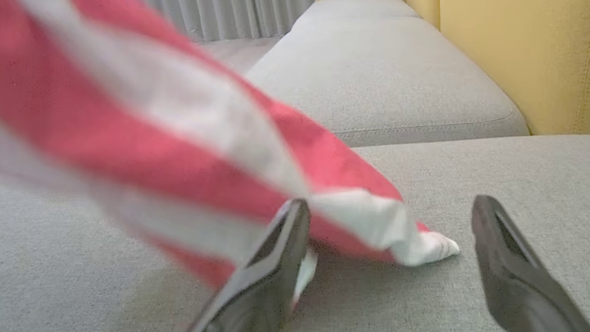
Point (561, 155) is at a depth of 36 cm.
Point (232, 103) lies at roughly 20 cm from the camera.
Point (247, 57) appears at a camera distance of 304 cm.
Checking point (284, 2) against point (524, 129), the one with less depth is point (524, 129).
